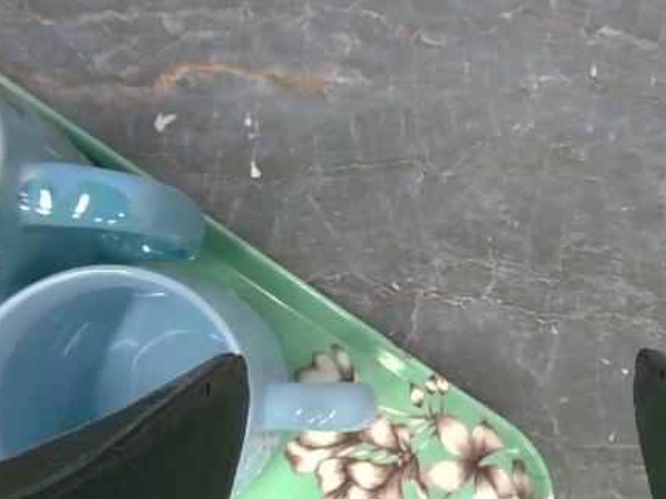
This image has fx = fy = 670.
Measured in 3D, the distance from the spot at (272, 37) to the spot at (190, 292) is 16.1 cm.
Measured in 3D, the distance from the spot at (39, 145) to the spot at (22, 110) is 1.3 cm.
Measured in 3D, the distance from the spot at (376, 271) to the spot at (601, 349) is 11.6 cm.
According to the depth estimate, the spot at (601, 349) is 30.7 cm from the camera.
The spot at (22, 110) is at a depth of 22.4 cm.
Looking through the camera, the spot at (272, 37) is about 33.7 cm away.
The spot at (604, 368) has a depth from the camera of 30.6 cm.
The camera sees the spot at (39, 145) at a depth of 22.1 cm.
